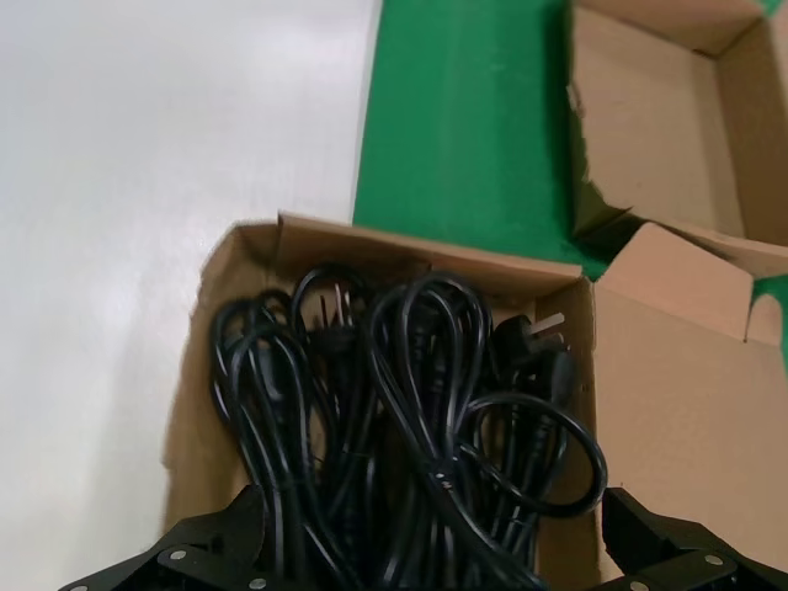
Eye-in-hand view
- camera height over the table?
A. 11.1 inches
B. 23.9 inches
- A
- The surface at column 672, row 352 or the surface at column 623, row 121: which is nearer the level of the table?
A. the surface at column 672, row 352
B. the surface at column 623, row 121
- B
